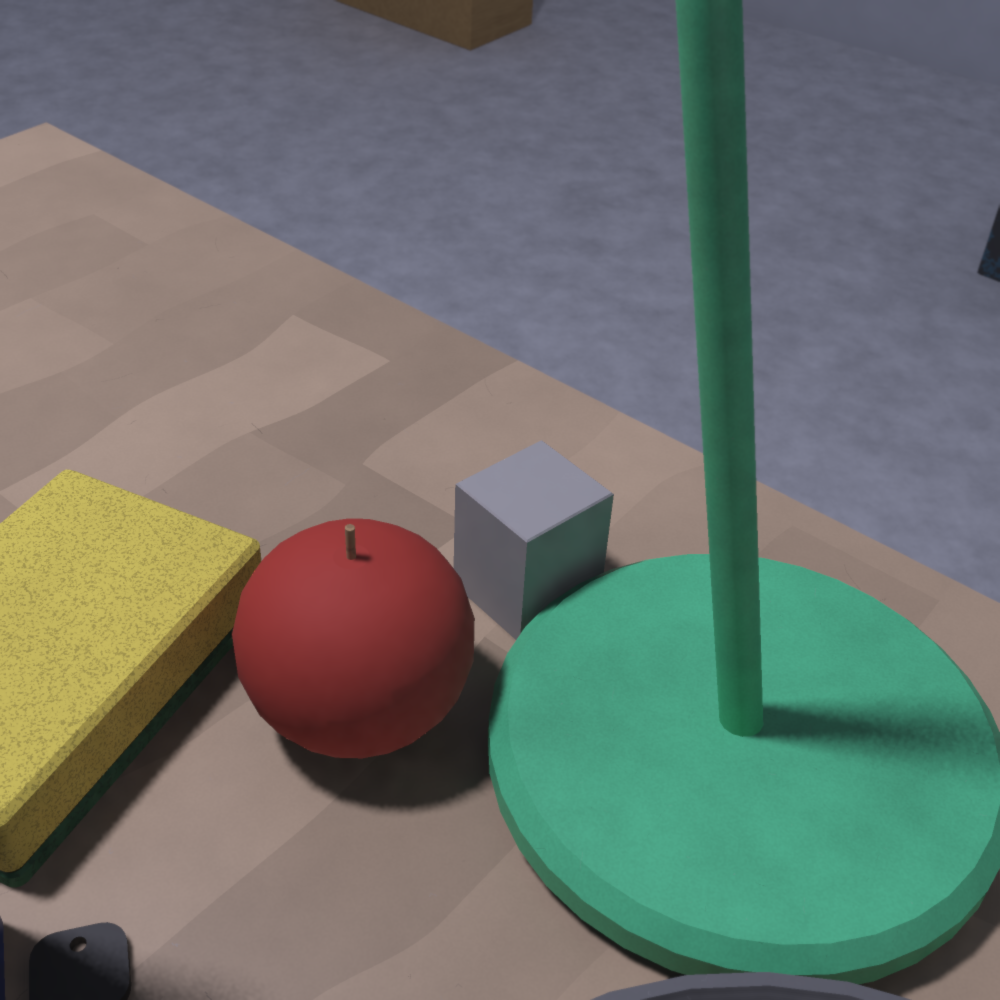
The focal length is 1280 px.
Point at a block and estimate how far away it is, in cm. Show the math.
Pixel: (528, 533)
Edges: (482, 470), (572, 587)
Size in pixels = √((572 - 482)² + (587 - 470)²) = 148 px
Physical size ≈ 4.5 cm
Distance = focal length × physical size / size in pixels = 1280 × 4.5 / 148 = 38.9 cm
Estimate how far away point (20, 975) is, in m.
0.304
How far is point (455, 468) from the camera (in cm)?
45.2
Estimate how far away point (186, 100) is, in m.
2.587
